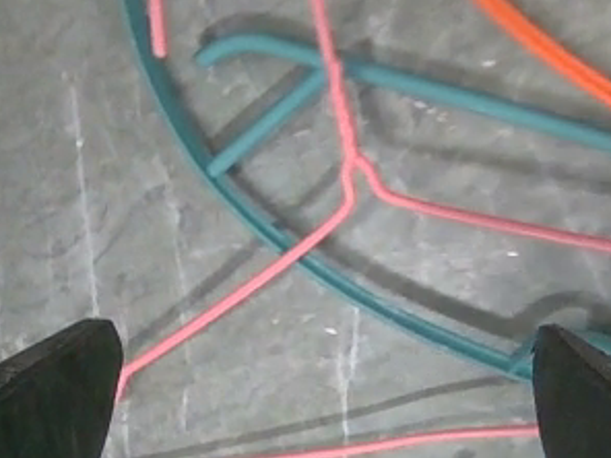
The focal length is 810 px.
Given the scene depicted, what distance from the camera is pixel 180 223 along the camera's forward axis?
1.027 feet

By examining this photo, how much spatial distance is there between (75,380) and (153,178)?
0.17 m

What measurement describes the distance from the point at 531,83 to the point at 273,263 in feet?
0.38

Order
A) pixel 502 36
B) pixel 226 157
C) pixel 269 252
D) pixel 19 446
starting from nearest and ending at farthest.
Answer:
pixel 19 446, pixel 502 36, pixel 226 157, pixel 269 252

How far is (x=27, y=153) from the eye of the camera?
0.31m

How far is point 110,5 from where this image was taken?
28.5cm

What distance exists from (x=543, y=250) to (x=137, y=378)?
176 millimetres

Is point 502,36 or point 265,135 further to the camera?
point 265,135

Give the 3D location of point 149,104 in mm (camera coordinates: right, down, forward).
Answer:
(-56, -45, 297)

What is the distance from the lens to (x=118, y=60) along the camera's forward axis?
292 millimetres

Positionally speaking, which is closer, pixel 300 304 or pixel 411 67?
pixel 411 67

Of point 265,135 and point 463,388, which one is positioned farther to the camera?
point 463,388

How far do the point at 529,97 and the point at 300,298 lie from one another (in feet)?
0.38

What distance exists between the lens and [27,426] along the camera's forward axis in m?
0.13

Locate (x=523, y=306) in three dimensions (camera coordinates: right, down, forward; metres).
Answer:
(0.082, 0.029, 0.300)

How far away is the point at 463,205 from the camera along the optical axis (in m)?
0.29

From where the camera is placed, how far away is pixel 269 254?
31.2 centimetres

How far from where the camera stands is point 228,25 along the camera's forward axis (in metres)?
0.28

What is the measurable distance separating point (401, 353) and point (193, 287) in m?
0.09

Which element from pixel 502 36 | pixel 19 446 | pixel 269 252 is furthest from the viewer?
pixel 269 252

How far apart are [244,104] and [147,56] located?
0.123ft

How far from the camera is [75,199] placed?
31.7cm

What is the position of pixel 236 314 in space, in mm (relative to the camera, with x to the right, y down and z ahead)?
(-27, 34, 325)
